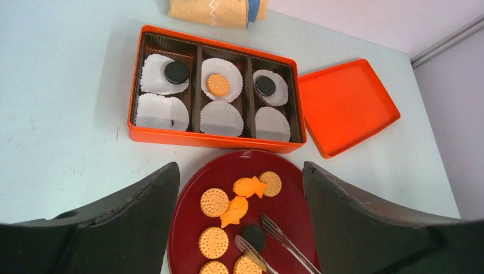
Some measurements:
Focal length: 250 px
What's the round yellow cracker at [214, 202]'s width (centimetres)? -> 4.7
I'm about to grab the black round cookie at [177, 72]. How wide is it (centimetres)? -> 4.5
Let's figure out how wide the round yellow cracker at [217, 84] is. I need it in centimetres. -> 4.7
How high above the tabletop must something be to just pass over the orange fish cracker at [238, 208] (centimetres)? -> 1.9
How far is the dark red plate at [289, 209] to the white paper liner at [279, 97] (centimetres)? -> 23.6
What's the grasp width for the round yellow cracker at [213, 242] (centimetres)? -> 4.7
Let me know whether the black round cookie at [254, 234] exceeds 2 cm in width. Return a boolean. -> true
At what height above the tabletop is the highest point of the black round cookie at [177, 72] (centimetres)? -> 1.6
